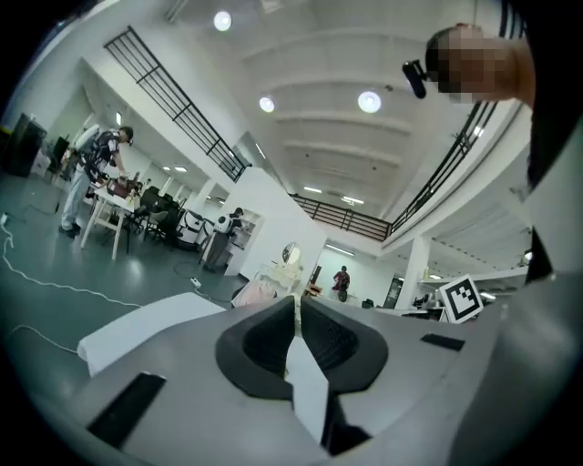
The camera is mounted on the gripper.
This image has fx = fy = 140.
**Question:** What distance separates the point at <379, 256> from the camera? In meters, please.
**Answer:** I'd estimate 4.21 meters.

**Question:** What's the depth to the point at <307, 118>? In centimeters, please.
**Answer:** The point at <307, 118> sits about 424 centimeters away.

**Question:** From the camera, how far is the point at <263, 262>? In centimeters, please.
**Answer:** Somewhere near 347 centimeters.

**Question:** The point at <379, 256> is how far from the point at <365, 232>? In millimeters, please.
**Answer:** About 956 millimeters, straight-line.

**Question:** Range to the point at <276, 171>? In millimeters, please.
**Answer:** It's about 6438 millimeters away.

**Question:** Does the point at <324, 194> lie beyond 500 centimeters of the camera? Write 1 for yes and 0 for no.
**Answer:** 1

